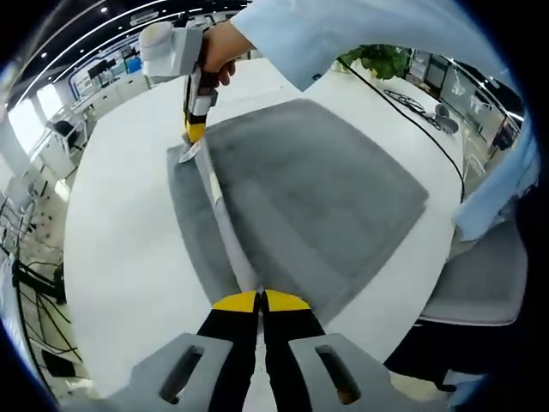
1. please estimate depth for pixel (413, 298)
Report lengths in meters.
Roughly 0.156 m from the viewpoint.
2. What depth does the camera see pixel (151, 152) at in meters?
0.307 m or so.
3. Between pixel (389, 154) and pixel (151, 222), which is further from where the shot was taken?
I'd go with pixel (389, 154).
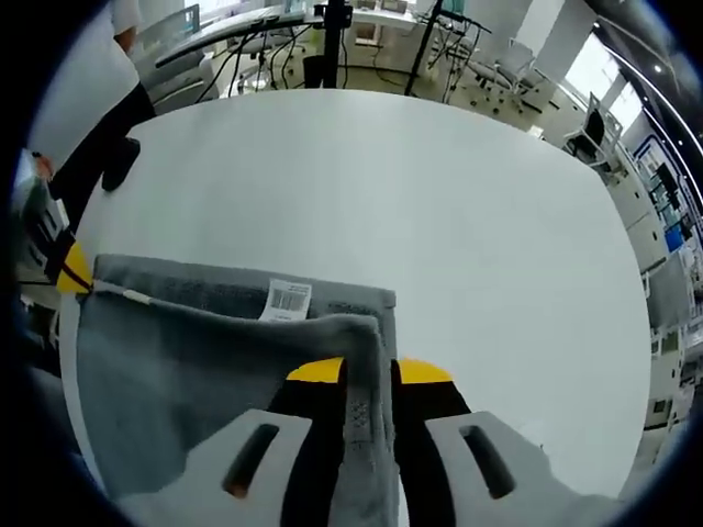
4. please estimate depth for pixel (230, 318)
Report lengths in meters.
Roughly 0.133 m from the viewpoint.
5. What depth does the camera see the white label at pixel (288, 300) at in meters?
0.154 m or so.
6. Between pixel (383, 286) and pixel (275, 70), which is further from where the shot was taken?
I'd go with pixel (275, 70).
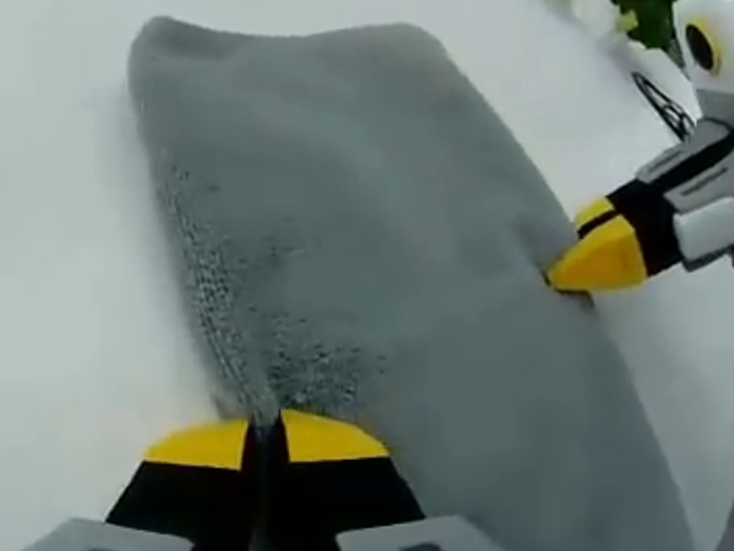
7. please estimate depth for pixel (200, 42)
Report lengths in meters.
Roughly 0.167 m from the viewpoint.
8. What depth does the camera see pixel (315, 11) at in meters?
0.263 m or so.
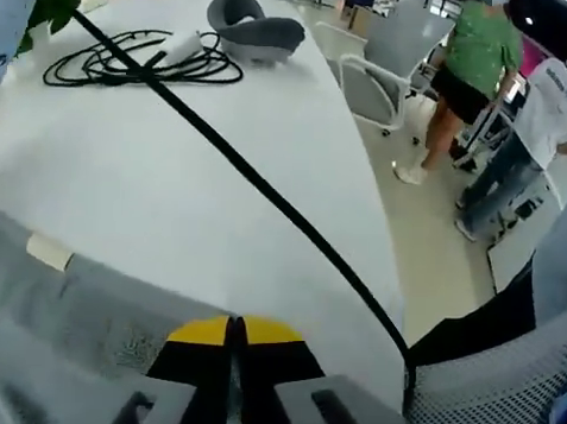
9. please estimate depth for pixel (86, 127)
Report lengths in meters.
Roughly 0.175 m from the viewpoint.
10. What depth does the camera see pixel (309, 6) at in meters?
4.179 m or so.
